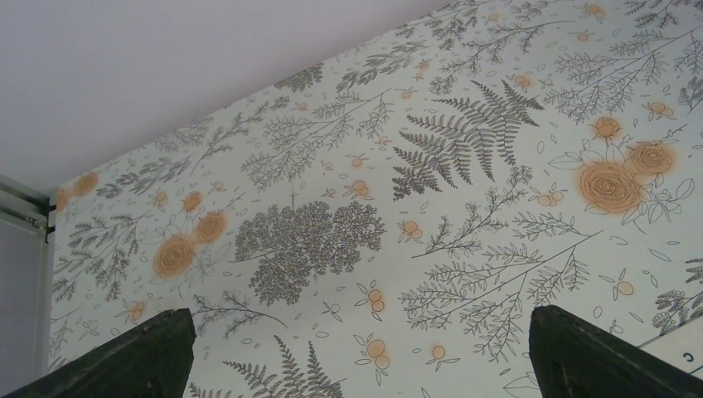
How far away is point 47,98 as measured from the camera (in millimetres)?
336

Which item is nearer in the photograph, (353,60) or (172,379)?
(172,379)

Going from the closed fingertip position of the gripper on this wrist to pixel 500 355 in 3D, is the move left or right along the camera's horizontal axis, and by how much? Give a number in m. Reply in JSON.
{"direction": "right", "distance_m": 0.095}

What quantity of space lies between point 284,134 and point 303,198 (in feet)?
0.260

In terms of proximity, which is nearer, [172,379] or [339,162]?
[172,379]

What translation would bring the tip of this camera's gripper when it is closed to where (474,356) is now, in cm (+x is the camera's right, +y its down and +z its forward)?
(7.9, 7.1, 14.2)

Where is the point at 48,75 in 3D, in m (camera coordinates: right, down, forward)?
(-0.275, -0.111, 0.321)

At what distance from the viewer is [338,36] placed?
1.309 ft

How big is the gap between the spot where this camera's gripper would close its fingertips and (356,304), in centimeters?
18.0

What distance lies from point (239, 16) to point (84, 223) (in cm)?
25.9

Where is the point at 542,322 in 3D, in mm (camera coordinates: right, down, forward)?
(47, 30, 87)

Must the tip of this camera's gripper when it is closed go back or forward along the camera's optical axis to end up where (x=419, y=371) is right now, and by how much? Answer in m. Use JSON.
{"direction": "forward", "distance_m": 0.145}

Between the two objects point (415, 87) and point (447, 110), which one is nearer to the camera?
point (447, 110)

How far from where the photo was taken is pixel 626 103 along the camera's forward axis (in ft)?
0.985

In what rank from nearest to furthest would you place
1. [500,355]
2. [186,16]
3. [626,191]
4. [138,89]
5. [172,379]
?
1. [172,379]
2. [500,355]
3. [626,191]
4. [186,16]
5. [138,89]

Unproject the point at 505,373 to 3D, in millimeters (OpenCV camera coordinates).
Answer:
(98, 113, 229)

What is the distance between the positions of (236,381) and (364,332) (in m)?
0.100

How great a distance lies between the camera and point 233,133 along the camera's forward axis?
0.377 m

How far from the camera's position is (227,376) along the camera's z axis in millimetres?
264

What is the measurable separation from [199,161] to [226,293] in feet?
0.490

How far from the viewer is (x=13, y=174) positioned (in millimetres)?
381

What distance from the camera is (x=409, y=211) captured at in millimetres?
295

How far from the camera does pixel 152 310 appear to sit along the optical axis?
0.301 metres

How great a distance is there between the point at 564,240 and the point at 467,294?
3.23 inches

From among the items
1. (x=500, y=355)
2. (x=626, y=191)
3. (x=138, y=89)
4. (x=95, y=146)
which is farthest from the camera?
(x=95, y=146)

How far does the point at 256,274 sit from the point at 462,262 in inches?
6.49

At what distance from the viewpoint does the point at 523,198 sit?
0.919ft
